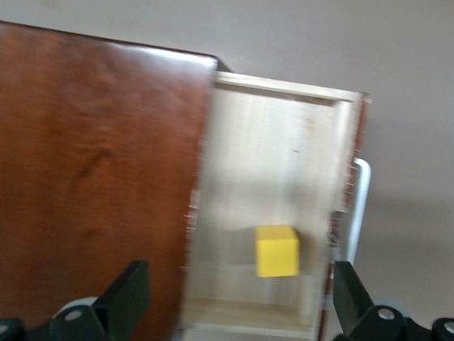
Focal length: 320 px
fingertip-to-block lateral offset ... 3.0 cm right
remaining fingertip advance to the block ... 22.3 cm
